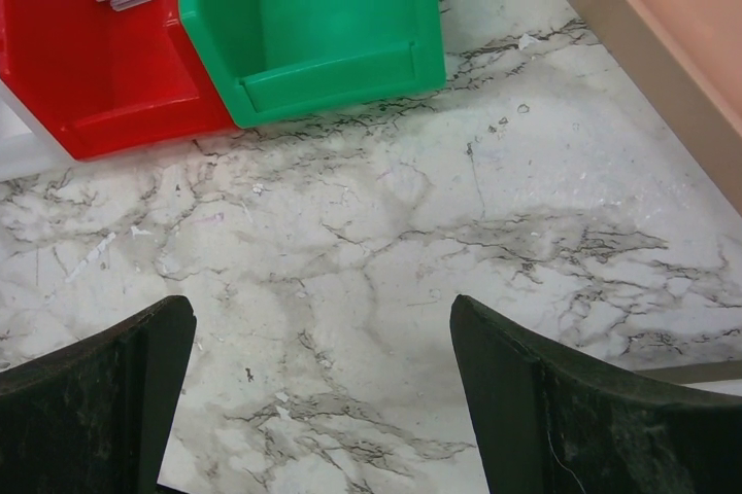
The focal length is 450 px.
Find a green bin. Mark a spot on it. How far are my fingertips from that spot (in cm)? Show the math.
Where the fingertips would meet: pixel (319, 306), depth ~ 14.9 cm
Green bin: pixel (331, 40), depth ~ 27.2 cm
Forward = object depth - fingertip depth = 27.2 - 14.9 = 12.3 cm
Right of the fingertips ~ 0.3 cm
Down from the fingertips ~ -14.7 cm
Total distance = sqrt(forward**2 + right**2 + down**2) = sqrt(12.3**2 + 0.3**2 + (-14.7)**2) = 19.2 cm
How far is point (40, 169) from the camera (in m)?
0.314
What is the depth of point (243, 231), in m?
0.294
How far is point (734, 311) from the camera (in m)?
0.217
